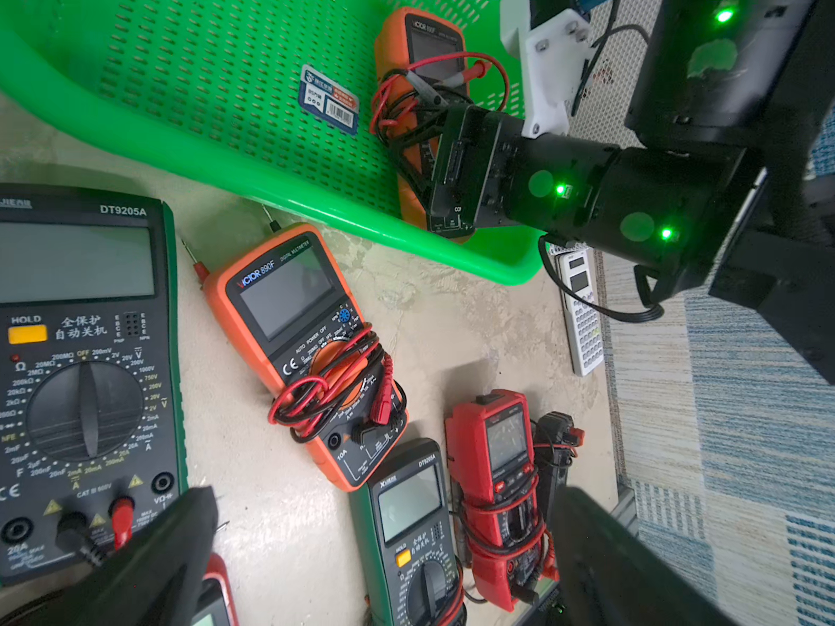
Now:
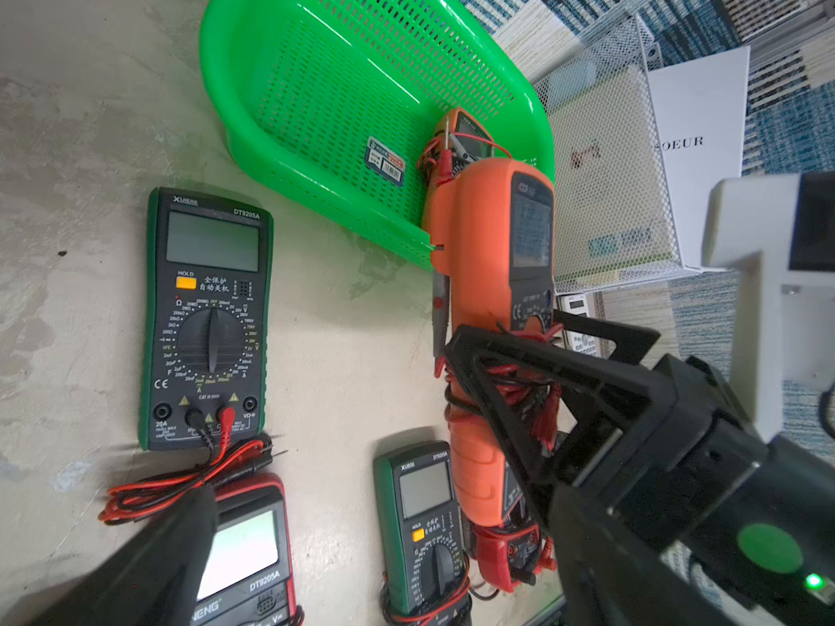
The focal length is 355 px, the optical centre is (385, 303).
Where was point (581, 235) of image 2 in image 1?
hidden
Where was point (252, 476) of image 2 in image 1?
hidden
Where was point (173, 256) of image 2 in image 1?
[0, 295]
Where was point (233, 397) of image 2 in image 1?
[134, 481]
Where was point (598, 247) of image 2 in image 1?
hidden
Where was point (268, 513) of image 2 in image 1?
[206, 618]
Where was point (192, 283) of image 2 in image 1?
[40, 334]
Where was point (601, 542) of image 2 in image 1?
on the gripper
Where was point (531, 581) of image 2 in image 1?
[534, 603]
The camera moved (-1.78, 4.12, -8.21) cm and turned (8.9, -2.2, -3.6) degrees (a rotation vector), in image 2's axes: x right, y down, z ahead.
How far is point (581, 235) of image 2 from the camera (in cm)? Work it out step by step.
Match in image 1: hidden, so can't triangulate
Estimated depth: about 53.8 cm
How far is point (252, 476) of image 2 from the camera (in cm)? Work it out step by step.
Match in image 1: hidden, so can't triangulate
Estimated depth: about 26.0 cm
